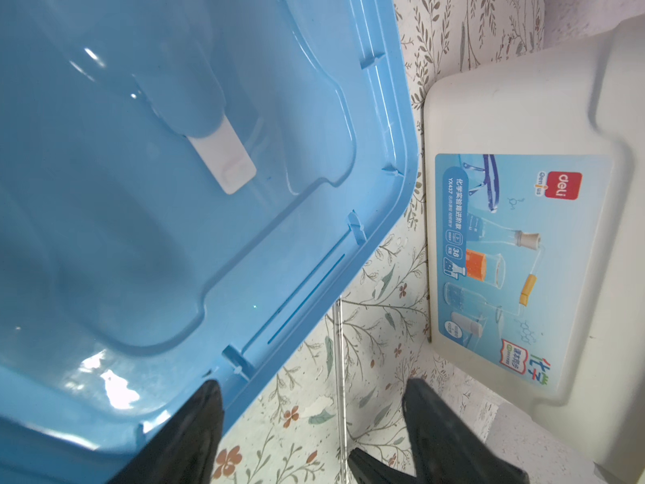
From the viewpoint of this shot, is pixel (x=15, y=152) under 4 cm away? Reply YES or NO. NO
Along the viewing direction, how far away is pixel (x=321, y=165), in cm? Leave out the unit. 15.6
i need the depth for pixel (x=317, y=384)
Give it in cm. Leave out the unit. 20.3
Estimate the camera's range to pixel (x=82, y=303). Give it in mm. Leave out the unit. 96
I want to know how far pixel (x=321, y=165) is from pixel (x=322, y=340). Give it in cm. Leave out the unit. 11.6
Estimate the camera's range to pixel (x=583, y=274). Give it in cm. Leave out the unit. 16.9
